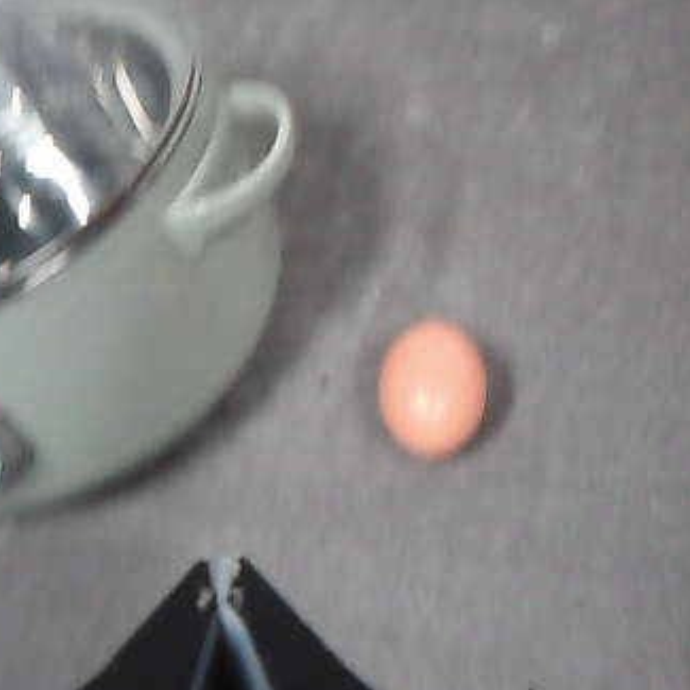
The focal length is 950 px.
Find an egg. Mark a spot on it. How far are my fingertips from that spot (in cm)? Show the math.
Where the fingertips would meet: at (221, 585), depth ≈ 13.4 cm
Egg: at (434, 389), depth ≈ 37.2 cm
Forward = object depth - fingertip depth = 37.2 - 13.4 = 23.8 cm
Right of the fingertips ≈ 8.2 cm
Down from the fingertips ≈ -3.0 cm
Total distance = √(forward² + right² + down²) = √(23.8² + 8.2² + (-3.0)²) = 25.4 cm
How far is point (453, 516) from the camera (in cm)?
37.7
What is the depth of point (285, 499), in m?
0.405
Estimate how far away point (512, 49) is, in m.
0.527
